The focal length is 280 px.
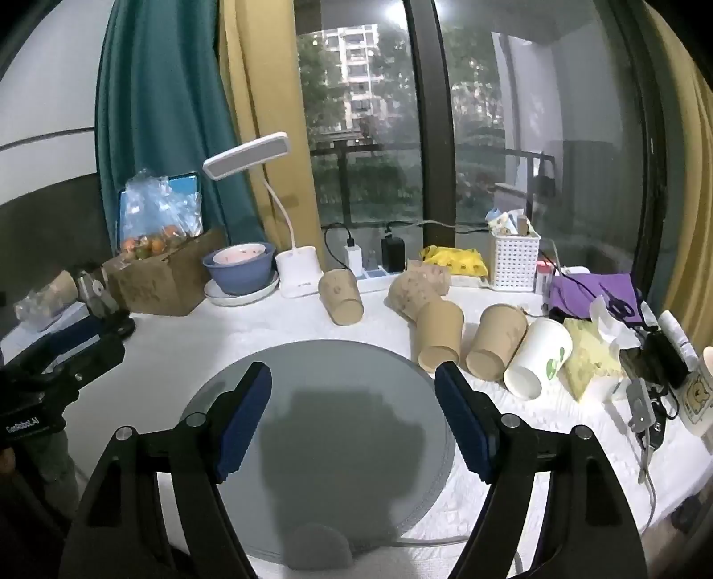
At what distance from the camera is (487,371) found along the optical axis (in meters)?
0.296

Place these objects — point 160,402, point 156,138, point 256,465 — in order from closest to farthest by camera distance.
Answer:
point 256,465 < point 160,402 < point 156,138

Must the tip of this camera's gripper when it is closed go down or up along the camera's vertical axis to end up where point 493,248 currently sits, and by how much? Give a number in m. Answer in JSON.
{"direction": "up", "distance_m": 0.122}

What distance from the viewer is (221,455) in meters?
0.059

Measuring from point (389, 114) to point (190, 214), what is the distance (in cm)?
54.4

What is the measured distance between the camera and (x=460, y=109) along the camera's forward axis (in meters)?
0.526

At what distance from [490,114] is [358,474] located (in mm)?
769

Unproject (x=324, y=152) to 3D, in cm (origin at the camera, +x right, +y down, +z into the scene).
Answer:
(-7.2, -35.4, 63.6)

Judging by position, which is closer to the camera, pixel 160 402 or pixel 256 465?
pixel 256 465

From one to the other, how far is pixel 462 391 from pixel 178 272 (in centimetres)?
56.4

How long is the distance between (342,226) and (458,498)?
0.662 meters

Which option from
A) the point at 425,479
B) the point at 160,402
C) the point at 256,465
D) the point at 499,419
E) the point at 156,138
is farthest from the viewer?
the point at 156,138

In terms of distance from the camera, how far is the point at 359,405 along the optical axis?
29.4 centimetres

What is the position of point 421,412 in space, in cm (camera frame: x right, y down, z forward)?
(7.5, 13.2, 27.3)

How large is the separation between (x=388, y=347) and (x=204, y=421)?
0.346 m

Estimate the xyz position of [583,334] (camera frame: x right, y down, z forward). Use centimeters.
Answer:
(30.4, 5.6, 26.6)

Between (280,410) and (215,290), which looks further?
(215,290)

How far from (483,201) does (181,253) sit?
28.65 inches

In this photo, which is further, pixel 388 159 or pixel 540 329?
pixel 388 159

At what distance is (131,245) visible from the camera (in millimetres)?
444

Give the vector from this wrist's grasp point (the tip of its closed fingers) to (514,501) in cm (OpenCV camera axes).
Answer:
(3.5, 1.1, -8.9)

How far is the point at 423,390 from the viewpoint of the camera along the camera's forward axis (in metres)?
0.305

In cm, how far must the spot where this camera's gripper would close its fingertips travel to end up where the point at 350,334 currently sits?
30.6

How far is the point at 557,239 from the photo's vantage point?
2.168 ft

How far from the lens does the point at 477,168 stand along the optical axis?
0.595 metres

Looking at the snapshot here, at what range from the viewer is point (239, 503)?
181mm

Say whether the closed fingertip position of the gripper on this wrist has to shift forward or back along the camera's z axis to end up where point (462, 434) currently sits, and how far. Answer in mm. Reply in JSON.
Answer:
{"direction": "back", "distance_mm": 51}
